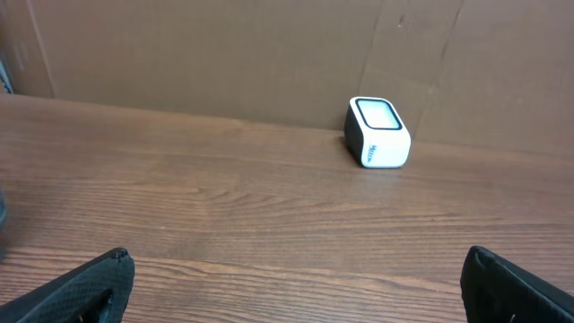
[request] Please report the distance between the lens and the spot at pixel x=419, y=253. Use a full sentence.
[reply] The spot at pixel x=419, y=253 lies at roughly 13.5 in from the camera.
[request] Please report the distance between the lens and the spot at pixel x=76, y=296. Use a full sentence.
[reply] The spot at pixel x=76, y=296 lies at roughly 2.7 in from the camera.
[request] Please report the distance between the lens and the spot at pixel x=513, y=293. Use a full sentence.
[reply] The spot at pixel x=513, y=293 lies at roughly 2.9 in from the camera.
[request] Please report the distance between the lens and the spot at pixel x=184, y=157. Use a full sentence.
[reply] The spot at pixel x=184, y=157 lies at roughly 18.2 in from the camera.
